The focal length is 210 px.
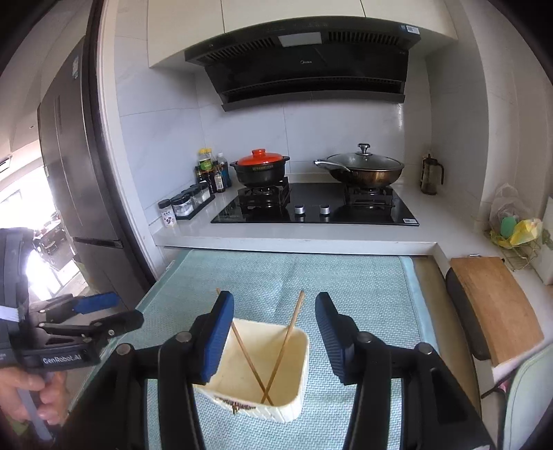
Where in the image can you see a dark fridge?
(69, 173)

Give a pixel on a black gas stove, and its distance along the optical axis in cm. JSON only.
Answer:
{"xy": [311, 208], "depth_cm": 78.6}

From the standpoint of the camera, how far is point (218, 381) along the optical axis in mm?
312

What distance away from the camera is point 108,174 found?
1.938 feet

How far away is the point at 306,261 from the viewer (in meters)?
0.611

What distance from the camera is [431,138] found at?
30.48 inches

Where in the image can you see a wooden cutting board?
(497,305)

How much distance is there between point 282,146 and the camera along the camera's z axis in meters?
1.040

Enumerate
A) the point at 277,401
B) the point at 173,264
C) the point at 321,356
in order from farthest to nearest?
1. the point at 173,264
2. the point at 321,356
3. the point at 277,401

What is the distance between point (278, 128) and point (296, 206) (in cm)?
52.7

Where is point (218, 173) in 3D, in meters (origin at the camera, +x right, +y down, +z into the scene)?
(-0.294, -0.354, 1.075)

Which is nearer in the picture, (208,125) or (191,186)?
(191,186)

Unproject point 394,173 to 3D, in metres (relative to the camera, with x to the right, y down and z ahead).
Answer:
(0.433, -0.233, 0.644)

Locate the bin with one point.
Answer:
(297, 391)

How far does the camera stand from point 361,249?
583 millimetres

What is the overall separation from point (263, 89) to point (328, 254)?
0.786m

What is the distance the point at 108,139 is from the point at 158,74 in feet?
1.401

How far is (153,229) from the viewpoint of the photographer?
2.591 feet

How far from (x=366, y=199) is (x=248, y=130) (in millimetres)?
709

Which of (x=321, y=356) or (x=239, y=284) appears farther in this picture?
(x=239, y=284)

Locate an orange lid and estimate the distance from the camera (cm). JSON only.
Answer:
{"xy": [259, 158], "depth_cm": 80.8}

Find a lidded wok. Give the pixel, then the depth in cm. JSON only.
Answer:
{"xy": [363, 170], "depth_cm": 63.2}

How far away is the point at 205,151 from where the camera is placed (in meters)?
1.044
